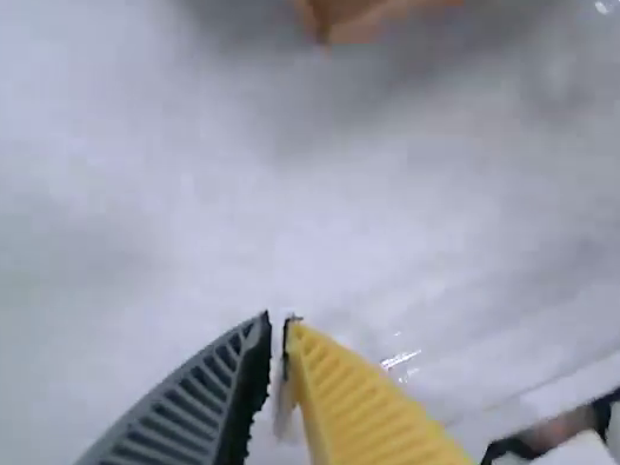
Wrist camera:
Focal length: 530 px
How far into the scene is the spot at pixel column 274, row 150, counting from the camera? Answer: I'd estimate 18.5 centimetres.
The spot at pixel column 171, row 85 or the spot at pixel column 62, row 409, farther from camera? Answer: The spot at pixel column 62, row 409 is further.
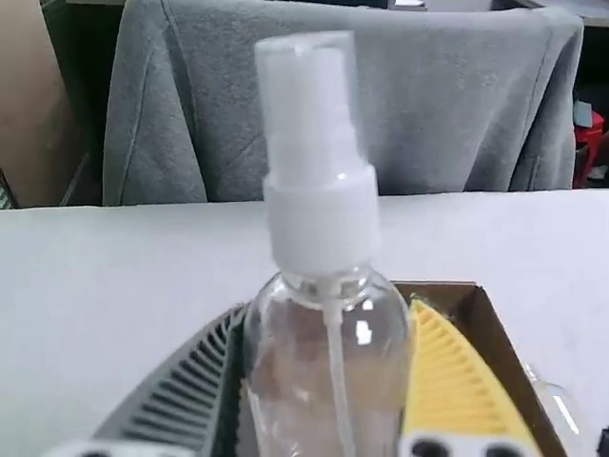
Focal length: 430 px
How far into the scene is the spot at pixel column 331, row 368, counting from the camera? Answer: I'd estimate 9.7 centimetres.
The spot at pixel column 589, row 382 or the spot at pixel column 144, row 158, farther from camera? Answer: The spot at pixel column 144, row 158 is further.
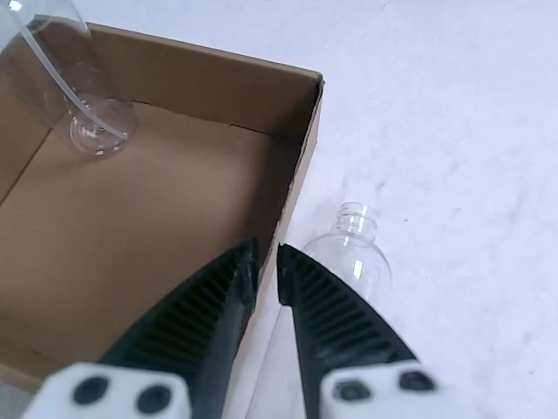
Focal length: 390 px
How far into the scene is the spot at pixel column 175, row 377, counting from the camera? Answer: I'd estimate 7.9 centimetres.
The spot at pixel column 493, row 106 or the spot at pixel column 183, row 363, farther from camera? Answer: The spot at pixel column 493, row 106 is further.
